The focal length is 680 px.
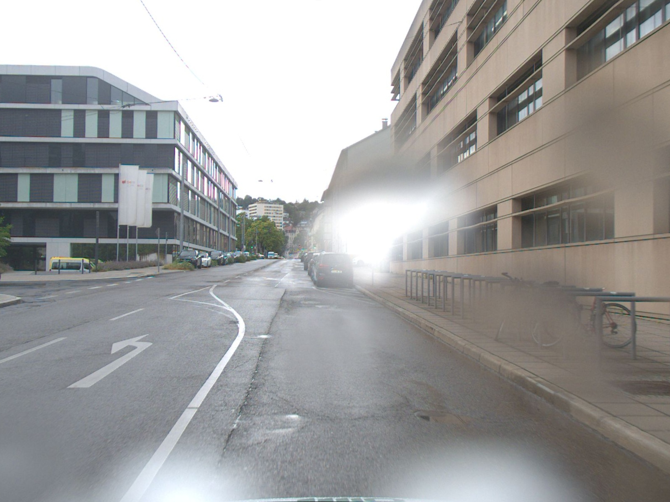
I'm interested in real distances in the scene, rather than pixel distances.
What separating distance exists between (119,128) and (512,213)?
61.4m

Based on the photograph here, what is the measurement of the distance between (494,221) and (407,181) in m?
21.7

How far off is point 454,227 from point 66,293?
59.5 ft

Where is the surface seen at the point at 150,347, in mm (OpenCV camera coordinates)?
(-3012, 1497, 10948)

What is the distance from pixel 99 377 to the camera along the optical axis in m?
8.46

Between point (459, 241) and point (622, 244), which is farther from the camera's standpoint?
point (459, 241)

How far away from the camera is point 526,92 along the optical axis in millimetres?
24517

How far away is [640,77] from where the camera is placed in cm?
1534

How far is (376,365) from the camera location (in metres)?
9.59

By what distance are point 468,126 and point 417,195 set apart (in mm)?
11589

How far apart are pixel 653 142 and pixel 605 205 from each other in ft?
11.9

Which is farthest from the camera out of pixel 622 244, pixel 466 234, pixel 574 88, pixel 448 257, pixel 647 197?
pixel 448 257

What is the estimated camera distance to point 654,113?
14.8 meters

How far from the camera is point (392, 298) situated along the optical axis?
71.5 ft

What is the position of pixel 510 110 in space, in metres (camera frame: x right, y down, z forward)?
(6.91, -5.28, 26.86)

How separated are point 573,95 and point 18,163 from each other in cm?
7082

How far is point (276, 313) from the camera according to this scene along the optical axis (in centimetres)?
1738

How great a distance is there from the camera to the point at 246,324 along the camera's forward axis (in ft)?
47.1

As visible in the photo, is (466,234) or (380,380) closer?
(380,380)

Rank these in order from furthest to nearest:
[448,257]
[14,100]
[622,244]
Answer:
[14,100], [448,257], [622,244]

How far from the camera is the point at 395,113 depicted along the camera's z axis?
5447 cm

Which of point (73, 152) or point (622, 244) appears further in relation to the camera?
point (73, 152)

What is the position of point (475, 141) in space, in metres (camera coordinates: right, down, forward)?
(6.53, -4.85, 31.53)
